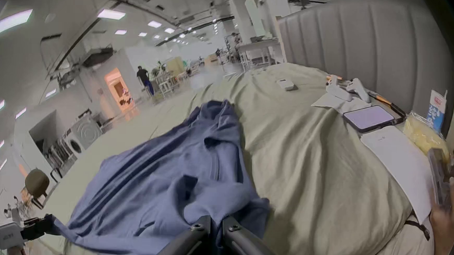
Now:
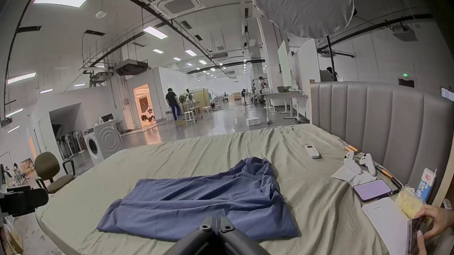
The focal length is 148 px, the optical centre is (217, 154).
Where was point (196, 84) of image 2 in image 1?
[167, 54]
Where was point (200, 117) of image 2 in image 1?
[177, 85]
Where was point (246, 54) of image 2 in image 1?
[215, 13]
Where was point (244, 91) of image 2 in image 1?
[218, 50]
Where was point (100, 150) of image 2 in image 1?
[84, 147]
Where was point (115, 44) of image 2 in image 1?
[74, 39]
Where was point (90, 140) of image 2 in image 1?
[71, 141]
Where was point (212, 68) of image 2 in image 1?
[181, 35]
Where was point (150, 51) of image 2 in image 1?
[112, 35]
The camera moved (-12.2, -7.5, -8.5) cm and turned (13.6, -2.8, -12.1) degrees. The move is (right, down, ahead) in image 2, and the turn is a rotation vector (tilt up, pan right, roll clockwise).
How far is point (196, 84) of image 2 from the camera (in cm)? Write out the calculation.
In image 1: (167, 54)
Lens distortion: too large to triangulate
Estimated depth ≈ 705.6 cm
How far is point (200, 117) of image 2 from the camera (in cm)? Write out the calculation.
In image 1: (177, 85)
Lens distortion: too large to triangulate
Estimated depth ≈ 590.9 cm
